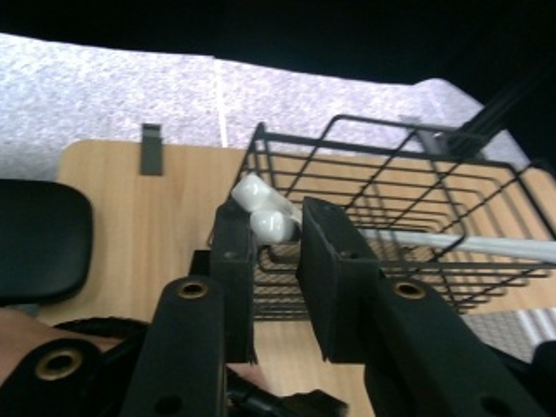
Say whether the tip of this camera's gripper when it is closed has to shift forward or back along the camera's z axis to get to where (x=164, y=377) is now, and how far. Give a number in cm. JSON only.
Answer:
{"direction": "back", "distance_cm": 6.3}

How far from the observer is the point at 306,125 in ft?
4.608

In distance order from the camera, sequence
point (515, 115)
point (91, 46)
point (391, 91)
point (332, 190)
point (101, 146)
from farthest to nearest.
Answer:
point (391, 91) → point (515, 115) → point (91, 46) → point (332, 190) → point (101, 146)

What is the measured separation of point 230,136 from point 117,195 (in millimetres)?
971

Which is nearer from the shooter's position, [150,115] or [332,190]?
[332,190]

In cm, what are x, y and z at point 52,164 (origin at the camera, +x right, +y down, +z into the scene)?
(-62.3, -12.2, 98.7)

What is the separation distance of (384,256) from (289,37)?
0.936 meters

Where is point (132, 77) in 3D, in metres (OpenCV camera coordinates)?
(-0.502, -0.453, 1.259)

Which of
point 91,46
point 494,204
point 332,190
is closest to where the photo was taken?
point 332,190

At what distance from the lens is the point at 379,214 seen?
39.6cm

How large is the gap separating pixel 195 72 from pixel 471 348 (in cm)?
145.4

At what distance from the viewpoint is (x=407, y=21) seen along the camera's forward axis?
1.158 meters

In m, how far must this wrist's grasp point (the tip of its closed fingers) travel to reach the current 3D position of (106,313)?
0.202

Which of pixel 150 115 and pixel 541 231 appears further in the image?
pixel 150 115

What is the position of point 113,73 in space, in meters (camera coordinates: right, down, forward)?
(-0.561, -0.460, 1.238)

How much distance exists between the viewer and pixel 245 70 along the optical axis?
1.470 meters

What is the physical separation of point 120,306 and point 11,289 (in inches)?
2.81

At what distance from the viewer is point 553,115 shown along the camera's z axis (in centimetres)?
125.2

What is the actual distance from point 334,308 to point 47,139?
1.177 meters

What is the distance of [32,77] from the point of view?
1.120 m

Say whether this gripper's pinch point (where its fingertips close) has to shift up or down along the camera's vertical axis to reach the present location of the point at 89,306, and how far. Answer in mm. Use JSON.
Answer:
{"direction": "down", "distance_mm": 64}

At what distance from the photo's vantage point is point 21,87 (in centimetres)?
108.6

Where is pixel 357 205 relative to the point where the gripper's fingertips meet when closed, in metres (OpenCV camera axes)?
(0.080, -0.009, 0.273)

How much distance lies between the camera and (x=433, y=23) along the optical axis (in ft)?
3.875

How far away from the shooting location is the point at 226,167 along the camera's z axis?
36.7cm

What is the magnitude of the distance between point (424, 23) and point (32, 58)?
124.8 centimetres
